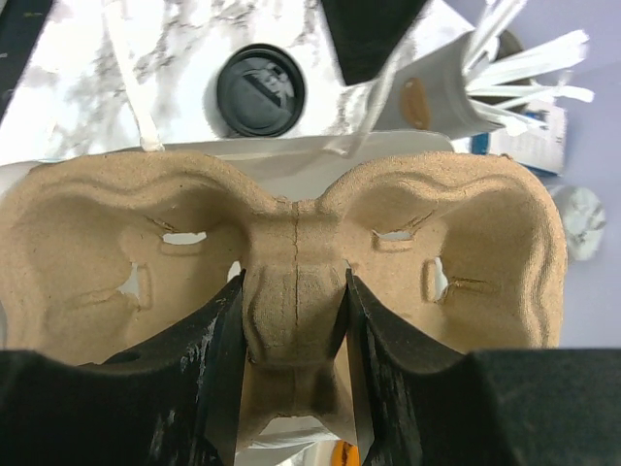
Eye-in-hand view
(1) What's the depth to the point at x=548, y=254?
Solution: Roughly 14.4 centimeters.
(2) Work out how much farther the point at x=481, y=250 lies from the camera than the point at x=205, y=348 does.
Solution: By about 7.9 centimeters.
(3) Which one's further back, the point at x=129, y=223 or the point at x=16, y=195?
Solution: The point at x=129, y=223 is the farther one.
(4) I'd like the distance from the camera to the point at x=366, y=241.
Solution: That's 16.0 centimeters.
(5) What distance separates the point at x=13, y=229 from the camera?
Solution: Looks like 12.3 centimeters.
